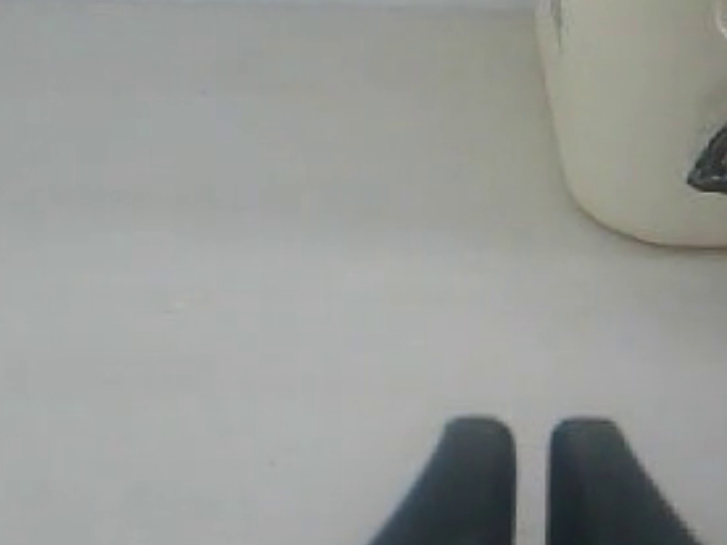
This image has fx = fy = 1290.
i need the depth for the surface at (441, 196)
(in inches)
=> 20.7 in
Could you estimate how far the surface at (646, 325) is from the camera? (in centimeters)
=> 45.0 cm
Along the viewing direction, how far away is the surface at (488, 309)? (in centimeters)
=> 46.0 cm
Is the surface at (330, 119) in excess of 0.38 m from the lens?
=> yep
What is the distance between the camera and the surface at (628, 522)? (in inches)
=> 3.6 in
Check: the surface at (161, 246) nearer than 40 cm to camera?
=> nope
